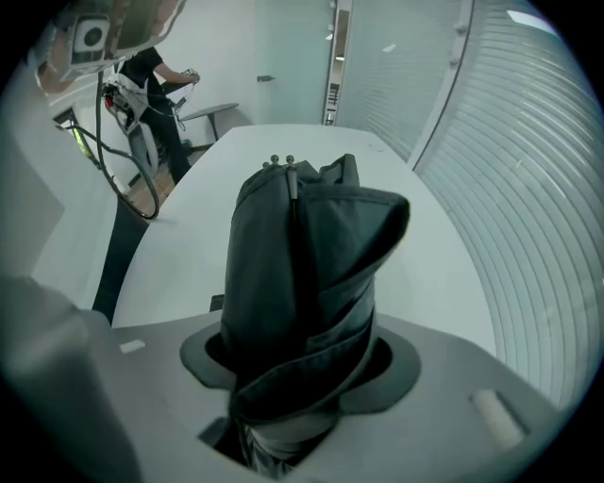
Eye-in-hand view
the desk at [196, 208] range from camera - 218 millimeters.
pixel [195, 293] z-depth - 141 millimeters.
